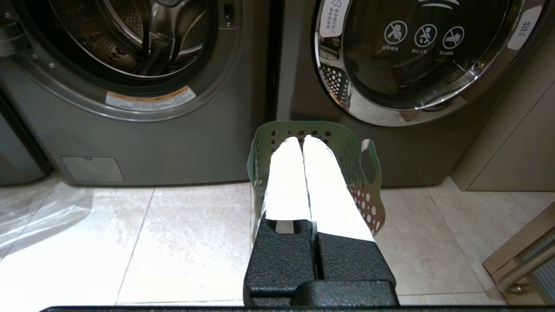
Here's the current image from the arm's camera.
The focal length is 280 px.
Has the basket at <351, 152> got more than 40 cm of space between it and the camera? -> Yes
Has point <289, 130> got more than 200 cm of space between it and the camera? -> No
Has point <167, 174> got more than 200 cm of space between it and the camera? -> No
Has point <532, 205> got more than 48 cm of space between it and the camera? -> Yes
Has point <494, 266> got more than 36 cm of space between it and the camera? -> Yes
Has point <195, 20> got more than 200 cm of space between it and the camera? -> No
